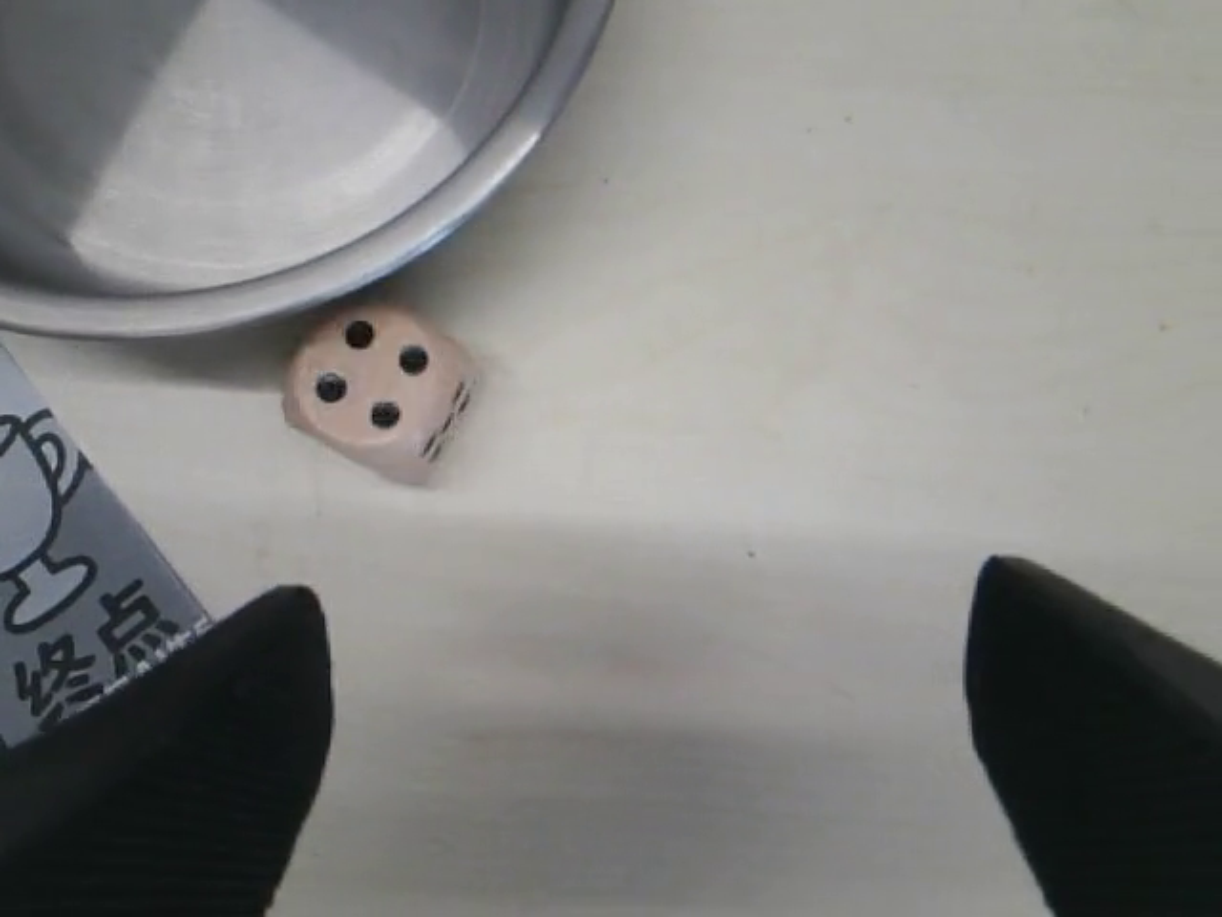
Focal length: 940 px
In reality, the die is three centimetres wide.
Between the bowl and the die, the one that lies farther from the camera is the bowl.
